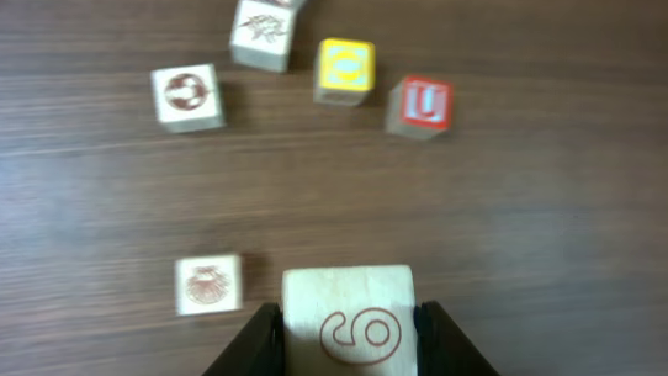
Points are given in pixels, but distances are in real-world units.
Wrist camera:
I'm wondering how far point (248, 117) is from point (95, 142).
Approximately 89 millimetres.

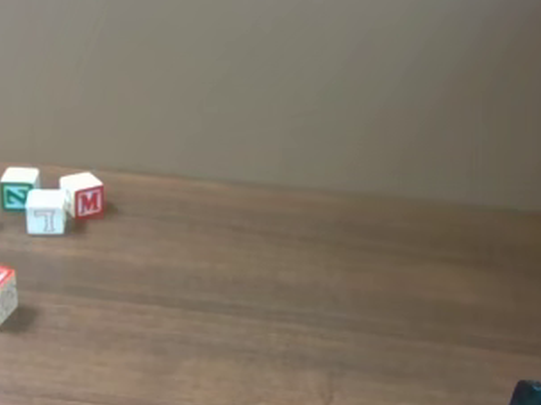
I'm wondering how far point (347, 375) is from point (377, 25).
Approximately 345 millimetres.

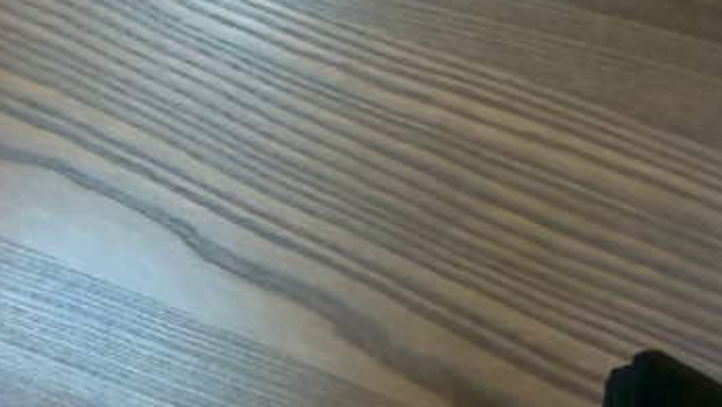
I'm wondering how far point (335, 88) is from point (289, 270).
Approximately 84 millimetres.

